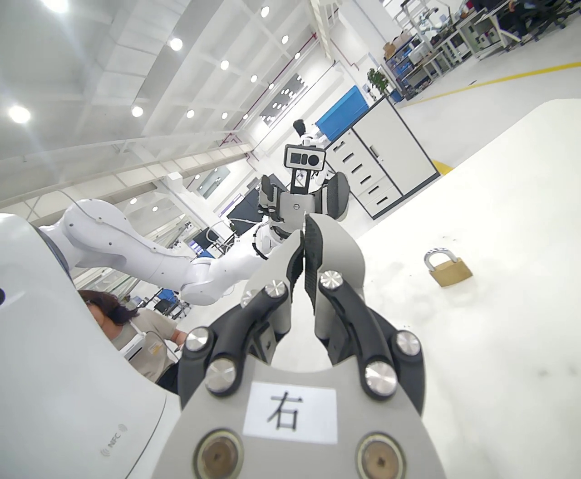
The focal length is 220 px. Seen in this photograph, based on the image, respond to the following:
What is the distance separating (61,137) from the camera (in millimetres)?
2852

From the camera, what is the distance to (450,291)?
283 millimetres

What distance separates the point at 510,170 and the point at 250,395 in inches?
20.23

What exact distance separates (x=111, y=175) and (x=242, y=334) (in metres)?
5.255

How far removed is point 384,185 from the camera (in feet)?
5.580

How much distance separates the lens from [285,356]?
1.480 ft

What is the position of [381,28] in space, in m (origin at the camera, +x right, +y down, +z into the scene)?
(1.807, -3.960, 4.237)

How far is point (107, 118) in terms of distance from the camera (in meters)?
3.231

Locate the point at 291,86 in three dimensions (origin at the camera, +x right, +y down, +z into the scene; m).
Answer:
(-0.028, -3.563, 5.624)

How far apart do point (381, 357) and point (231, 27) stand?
5.139m

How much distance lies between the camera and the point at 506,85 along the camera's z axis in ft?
6.840

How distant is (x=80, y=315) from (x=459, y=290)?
0.537 meters

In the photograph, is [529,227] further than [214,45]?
No

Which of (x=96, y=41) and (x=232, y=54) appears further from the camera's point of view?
(x=232, y=54)

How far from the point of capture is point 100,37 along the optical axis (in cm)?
238.9

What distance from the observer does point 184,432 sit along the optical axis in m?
0.047

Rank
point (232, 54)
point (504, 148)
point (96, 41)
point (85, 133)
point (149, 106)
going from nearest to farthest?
point (504, 148), point (96, 41), point (85, 133), point (149, 106), point (232, 54)
